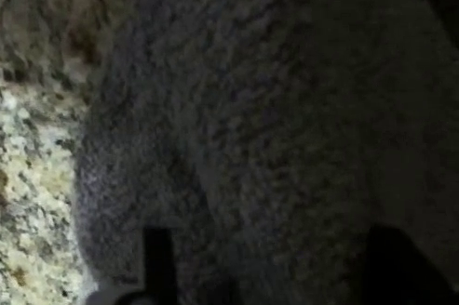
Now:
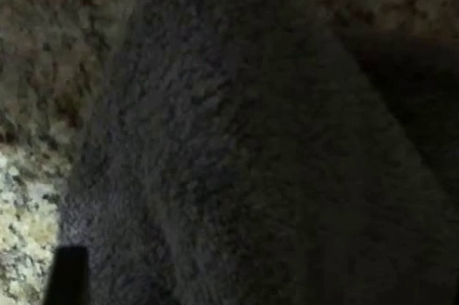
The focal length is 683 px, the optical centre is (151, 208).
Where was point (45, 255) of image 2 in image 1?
[58, 206]
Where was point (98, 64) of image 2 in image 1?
out of view
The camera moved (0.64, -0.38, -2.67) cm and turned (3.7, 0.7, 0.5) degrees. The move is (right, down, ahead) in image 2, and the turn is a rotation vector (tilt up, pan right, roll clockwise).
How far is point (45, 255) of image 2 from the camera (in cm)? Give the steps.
Match in image 1: (58, 206)
Lens distortion: small
Without the rotation = (58, 206) rotated by (-3.7, -0.7, -0.5) degrees = (49, 251)
Shift in x = 49 - 45 = 4 px, too small to triangulate
Depth by eye ~ 32.6 cm
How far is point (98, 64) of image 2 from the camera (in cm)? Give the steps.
Match in image 1: out of view, so can't triangulate
Depth by eye ~ 28.6 cm
